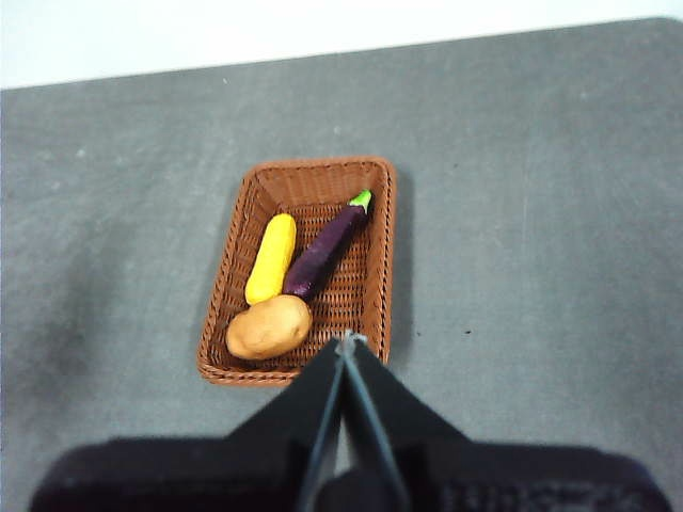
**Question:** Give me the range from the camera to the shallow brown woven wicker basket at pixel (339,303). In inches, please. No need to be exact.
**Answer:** 22 in

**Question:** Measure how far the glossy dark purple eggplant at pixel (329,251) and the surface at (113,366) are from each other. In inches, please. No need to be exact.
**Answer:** 11 in

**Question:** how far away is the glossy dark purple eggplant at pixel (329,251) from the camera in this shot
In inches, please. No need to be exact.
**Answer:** 21 in

